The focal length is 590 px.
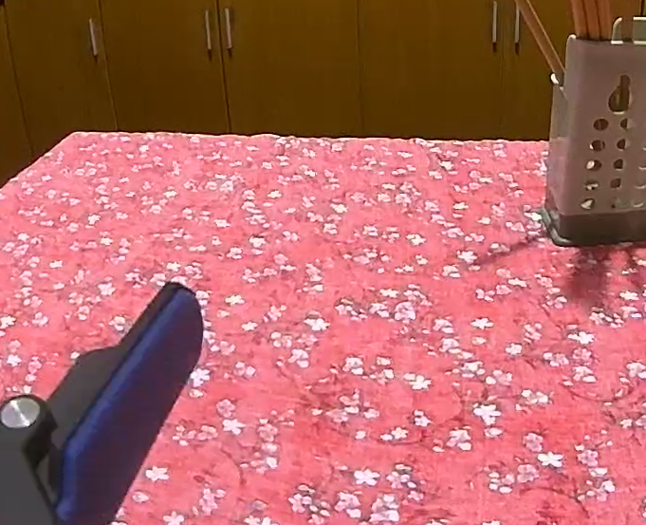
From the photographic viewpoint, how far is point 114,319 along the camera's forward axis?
0.35m

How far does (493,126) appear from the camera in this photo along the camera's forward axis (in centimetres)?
151.5

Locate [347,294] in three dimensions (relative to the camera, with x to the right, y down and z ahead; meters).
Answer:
(0.015, 0.020, 0.357)

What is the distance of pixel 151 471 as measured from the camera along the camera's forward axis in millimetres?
255

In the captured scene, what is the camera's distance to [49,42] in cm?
157.5

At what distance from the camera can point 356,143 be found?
21.09 inches

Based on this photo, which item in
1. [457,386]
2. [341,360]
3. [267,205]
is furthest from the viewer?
[267,205]

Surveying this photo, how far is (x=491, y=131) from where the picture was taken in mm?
1524

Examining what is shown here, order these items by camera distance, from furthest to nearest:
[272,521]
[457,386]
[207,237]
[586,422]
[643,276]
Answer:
[207,237] → [643,276] → [457,386] → [586,422] → [272,521]

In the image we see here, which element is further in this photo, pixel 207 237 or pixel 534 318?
pixel 207 237

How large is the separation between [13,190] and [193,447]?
36.0 centimetres

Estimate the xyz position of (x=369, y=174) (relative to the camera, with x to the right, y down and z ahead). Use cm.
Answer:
(3.9, -7.4, 48.7)

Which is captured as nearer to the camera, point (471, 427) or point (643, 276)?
point (471, 427)

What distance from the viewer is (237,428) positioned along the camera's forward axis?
0.28 meters

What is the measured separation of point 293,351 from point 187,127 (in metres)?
1.46

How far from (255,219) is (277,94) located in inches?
47.12

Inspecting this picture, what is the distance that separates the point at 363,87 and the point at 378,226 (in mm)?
1176

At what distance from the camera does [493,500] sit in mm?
228

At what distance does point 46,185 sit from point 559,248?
1.457 ft

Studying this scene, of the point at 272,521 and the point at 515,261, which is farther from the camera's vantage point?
the point at 515,261

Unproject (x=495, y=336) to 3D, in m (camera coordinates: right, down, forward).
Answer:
(0.093, 0.043, 0.312)

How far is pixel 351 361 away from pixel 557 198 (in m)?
0.18

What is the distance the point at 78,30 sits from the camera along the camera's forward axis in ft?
5.05
